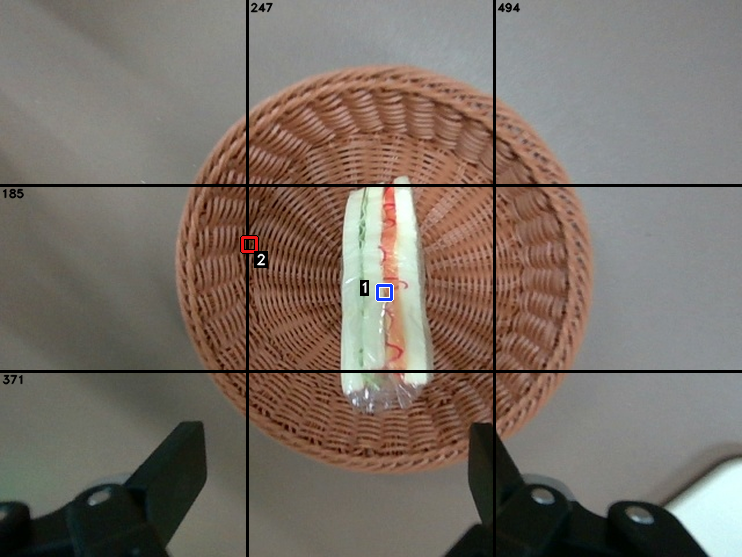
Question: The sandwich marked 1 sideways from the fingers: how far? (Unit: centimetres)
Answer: Right 1.9 centimetres.

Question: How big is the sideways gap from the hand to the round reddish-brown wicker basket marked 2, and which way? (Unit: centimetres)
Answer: Left 8.7 centimetres.

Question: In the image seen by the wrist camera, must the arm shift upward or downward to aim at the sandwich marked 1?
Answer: Up.

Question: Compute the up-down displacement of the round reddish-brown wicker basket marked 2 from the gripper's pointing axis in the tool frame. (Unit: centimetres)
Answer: Up 5.1 centimetres.

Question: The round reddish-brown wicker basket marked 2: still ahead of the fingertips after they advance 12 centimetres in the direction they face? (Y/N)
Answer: Y.

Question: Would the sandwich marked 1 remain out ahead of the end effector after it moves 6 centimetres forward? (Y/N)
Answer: Y.

